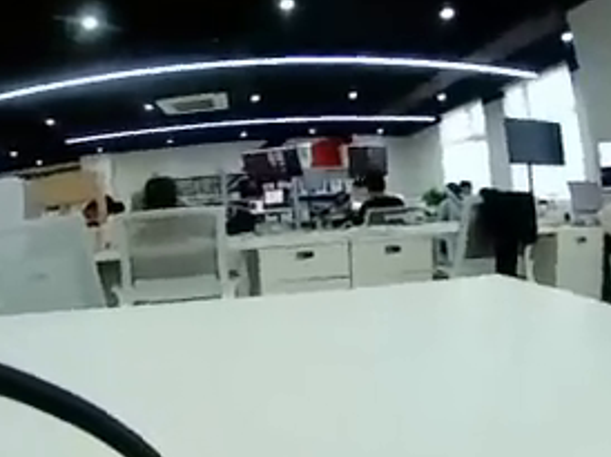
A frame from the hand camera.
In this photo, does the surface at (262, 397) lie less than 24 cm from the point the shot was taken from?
Nope

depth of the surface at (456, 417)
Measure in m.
Looks like 0.255 m.

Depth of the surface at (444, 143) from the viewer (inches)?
Around 233.0 in.

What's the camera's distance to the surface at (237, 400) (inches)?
It's 11.6 in away.

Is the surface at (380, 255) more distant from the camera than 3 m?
Nope

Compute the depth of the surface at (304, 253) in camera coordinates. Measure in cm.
196.0 cm or so.

